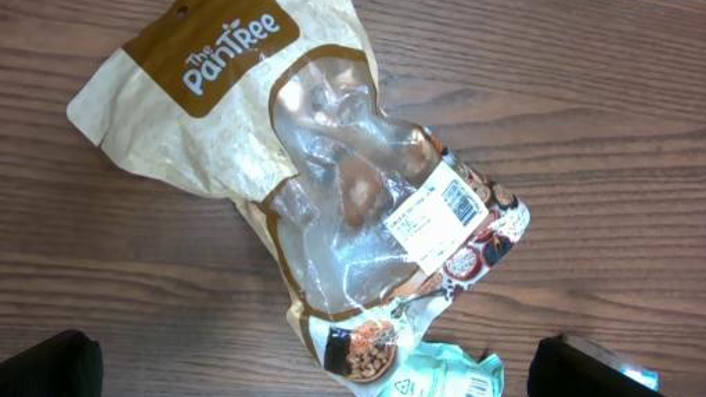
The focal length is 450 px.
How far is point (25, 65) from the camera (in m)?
0.229
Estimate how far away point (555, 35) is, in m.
0.279
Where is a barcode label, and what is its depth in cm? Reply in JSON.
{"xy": [478, 390], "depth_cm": 26.4}
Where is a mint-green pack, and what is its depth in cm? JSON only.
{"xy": [440, 396], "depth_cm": 25.9}
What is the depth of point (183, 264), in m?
0.250
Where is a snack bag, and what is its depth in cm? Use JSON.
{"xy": [229, 108], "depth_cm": 20.0}
